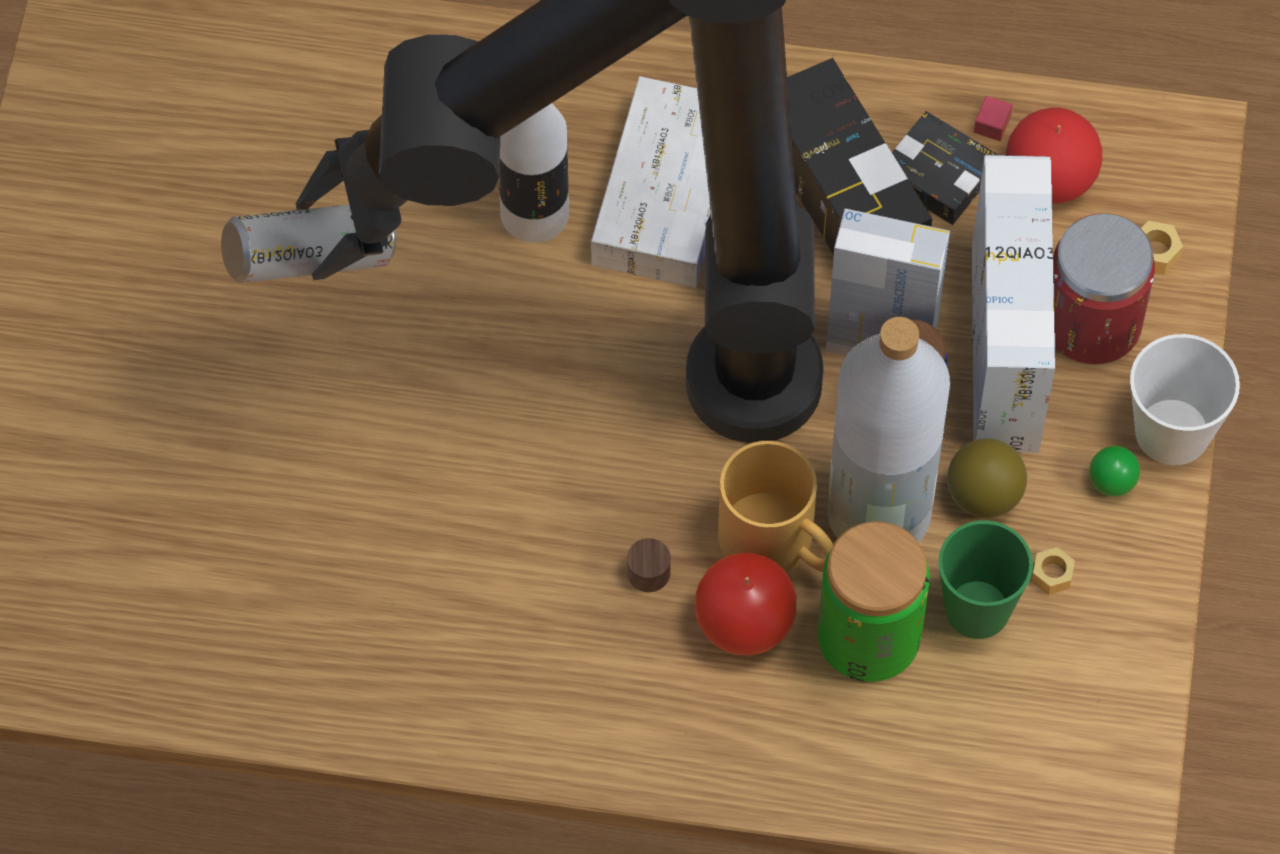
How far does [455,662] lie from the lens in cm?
346.2

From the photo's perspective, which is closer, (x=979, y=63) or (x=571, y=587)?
(x=571, y=587)

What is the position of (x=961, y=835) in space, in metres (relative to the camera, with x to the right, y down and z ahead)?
(0.260, 0.330, 3.392)

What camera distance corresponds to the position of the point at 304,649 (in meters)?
3.47

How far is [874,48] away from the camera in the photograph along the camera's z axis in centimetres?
484.0

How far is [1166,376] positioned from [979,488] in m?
0.20

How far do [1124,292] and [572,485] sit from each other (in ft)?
1.61

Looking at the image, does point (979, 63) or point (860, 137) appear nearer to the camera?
point (860, 137)

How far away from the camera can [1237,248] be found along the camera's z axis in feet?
15.48

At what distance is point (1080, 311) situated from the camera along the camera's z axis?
351.1 cm

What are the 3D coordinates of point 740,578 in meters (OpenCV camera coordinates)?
(0.082, 0.123, 3.412)

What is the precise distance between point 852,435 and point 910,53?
1569mm

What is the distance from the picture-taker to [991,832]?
3393mm

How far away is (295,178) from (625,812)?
0.66 metres

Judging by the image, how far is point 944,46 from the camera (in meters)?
4.84

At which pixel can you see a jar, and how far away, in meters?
[1101, 288], 3.484 meters

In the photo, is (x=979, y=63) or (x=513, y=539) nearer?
(x=513, y=539)

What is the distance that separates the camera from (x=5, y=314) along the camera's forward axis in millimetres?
3612
